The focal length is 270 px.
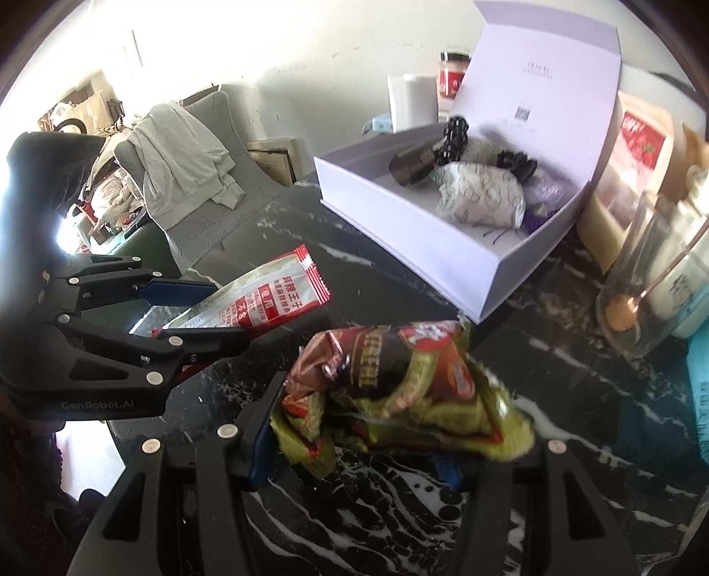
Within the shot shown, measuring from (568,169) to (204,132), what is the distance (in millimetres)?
947

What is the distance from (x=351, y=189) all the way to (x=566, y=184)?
0.252 meters

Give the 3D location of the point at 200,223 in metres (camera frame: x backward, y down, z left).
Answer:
(-0.737, -0.259, 0.481)

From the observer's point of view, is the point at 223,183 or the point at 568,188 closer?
the point at 568,188

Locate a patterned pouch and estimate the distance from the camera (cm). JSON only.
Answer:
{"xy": [479, 195], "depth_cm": 21.4}

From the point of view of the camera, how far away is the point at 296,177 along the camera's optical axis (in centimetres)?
91.8

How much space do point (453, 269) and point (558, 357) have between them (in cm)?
10.2

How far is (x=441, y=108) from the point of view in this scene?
42.9cm

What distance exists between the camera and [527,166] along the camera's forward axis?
8.63 inches

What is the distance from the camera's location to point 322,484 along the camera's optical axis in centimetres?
12.9

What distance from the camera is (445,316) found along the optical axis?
0.187 meters

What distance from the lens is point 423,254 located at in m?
0.195

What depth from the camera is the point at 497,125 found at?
261mm

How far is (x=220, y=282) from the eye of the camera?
24.5 cm

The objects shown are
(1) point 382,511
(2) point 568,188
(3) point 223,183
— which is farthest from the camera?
(3) point 223,183

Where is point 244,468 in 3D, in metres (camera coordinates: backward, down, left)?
(-0.064, 0.047, 0.031)

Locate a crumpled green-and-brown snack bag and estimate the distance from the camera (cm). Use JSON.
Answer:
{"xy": [399, 381], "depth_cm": 7.9}

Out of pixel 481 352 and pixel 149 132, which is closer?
pixel 481 352

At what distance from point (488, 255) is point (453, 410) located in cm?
10.3
